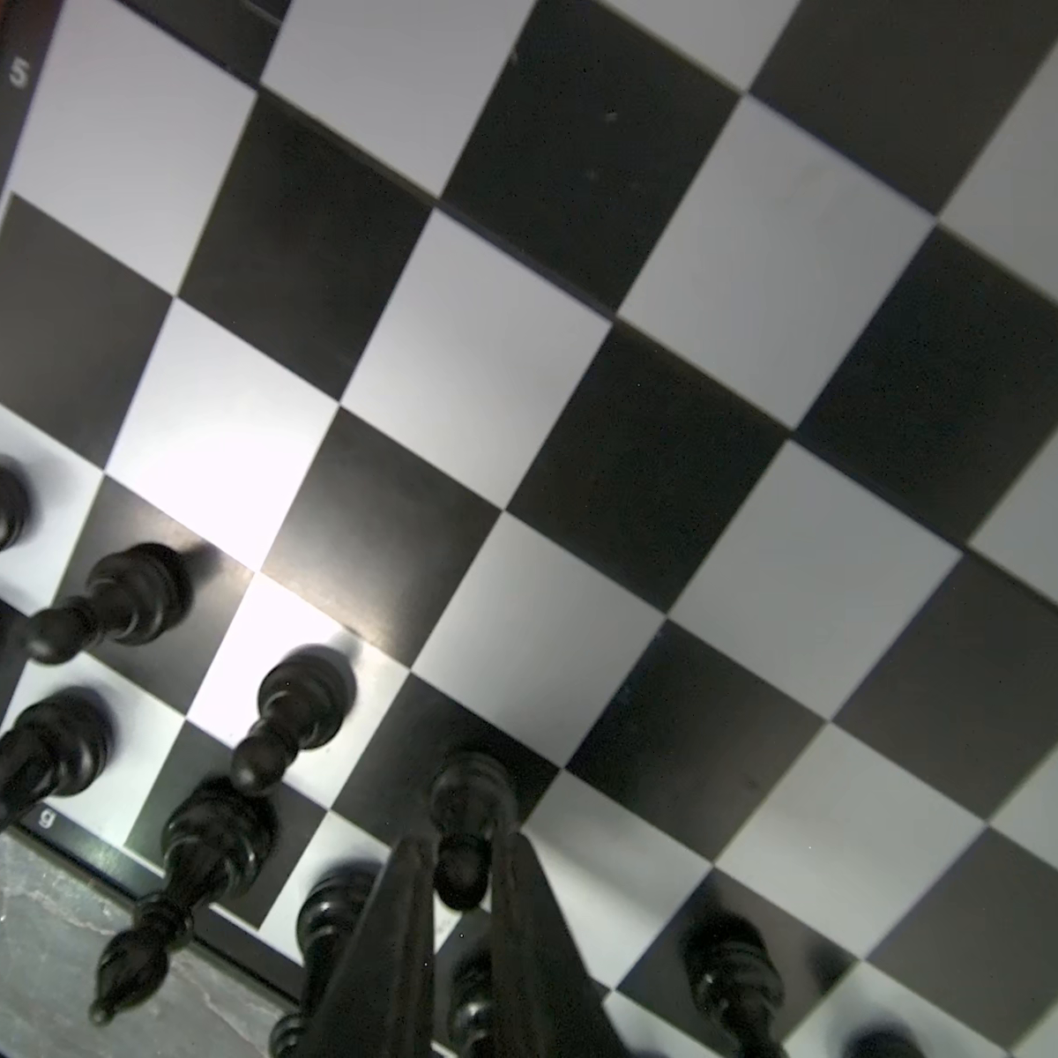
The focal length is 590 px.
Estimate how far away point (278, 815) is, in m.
0.113
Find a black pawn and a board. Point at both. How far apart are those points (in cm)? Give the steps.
Black pawn: pixel (470, 791), depth: about 10.0 cm
Board: pixel (638, 459), depth: about 9.3 cm
Difference in the image plane: about 5.8 cm
Depth difference = 10.0 - 9.3 = 0.7 cm
Distance = sqrt(difference in the image plane^2 + depth difference^2) = sqrt(5.8^2 + 0.7^2) = 5.8 cm
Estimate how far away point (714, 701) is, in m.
0.099
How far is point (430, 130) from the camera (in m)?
0.088
